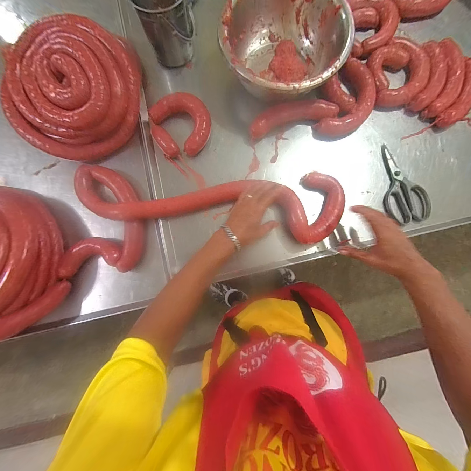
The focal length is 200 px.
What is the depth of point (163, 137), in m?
0.481
